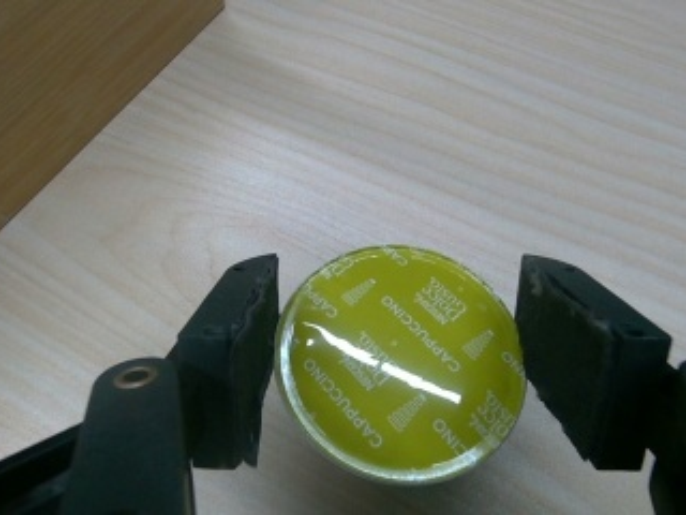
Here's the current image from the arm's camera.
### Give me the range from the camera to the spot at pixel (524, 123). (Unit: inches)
About 6.8 in

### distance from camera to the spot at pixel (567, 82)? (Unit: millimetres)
About 183 mm

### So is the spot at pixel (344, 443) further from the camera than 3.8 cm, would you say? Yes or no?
Yes

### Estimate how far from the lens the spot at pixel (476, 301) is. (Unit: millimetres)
About 88 mm

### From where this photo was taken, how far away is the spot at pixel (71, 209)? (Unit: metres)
About 0.156 m

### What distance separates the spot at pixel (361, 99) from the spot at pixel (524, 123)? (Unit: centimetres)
About 6.2 cm

